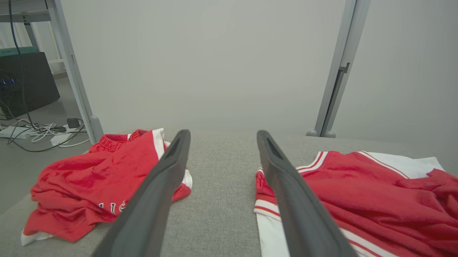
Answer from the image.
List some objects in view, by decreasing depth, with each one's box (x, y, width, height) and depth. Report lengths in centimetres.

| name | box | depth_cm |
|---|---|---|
| black power adapter | [67, 118, 13, 10] | 113.9 |
| white power strip | [50, 125, 27, 21] | 106.0 |
| red jacket | [21, 129, 171, 116] | 20.6 |
| red jacket | [255, 151, 203, 105] | 18.0 |

